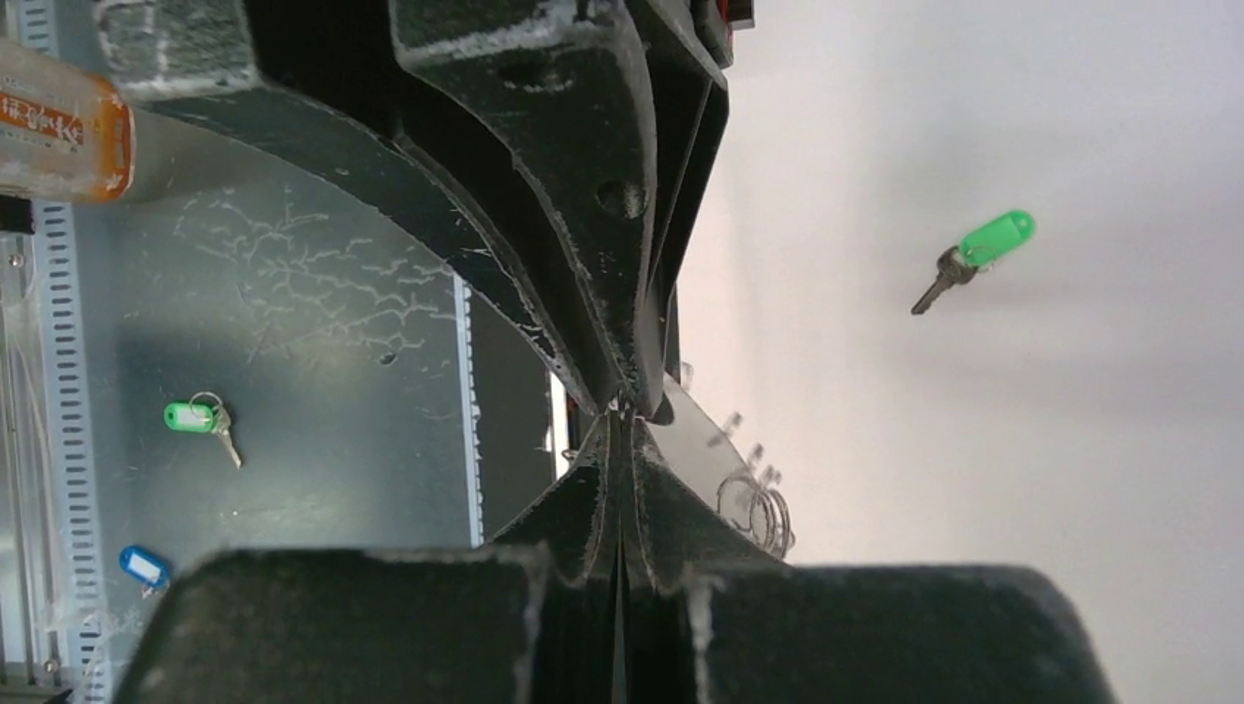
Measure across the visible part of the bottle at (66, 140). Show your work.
Physical size ≈ 9.7 cm
Edges: (66, 63), (66, 200)
Apparent size = 200 - 63 = 137 px
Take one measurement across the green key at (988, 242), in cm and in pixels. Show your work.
Physical size ≈ 5.0 cm
Edges: (962, 257), (1032, 220)
Apparent size = √((1032 - 962)² + (257 - 220)²) = 79 px
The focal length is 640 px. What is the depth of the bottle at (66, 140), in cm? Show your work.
Depth = focal length · physical size / apparent size = 640 · 9.7 / 137 = 45.3 cm
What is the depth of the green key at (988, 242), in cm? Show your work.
Depth = focal length · physical size / apparent size = 640 · 5.0 / 79 = 40.5 cm
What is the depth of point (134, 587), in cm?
52.9
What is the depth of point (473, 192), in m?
0.095
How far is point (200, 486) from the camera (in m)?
0.514
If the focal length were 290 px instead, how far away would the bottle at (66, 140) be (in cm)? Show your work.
Depth = focal length · physical size / apparent size = 290 · 9.7 / 137 = 20.5 cm
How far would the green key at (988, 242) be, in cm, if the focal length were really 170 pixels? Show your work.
Depth = focal length · physical size / apparent size = 170 · 5.0 / 79 = 10.8 cm
